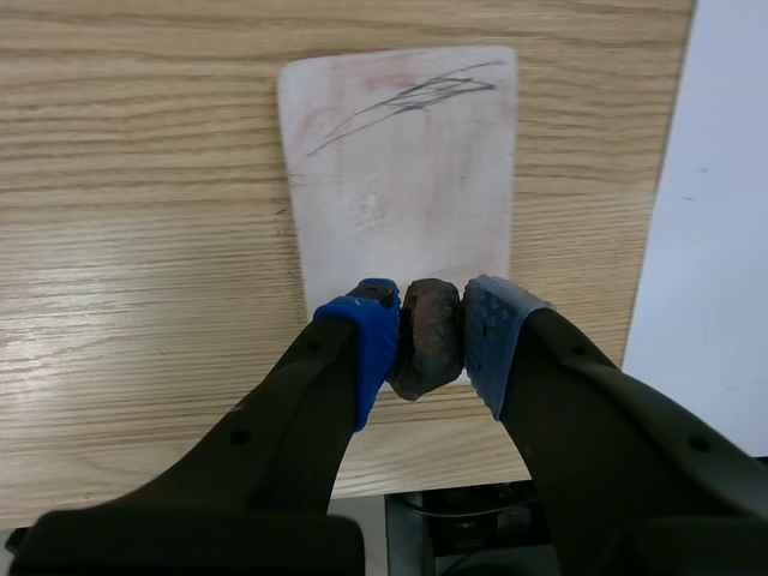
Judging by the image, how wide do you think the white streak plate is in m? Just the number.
0.057
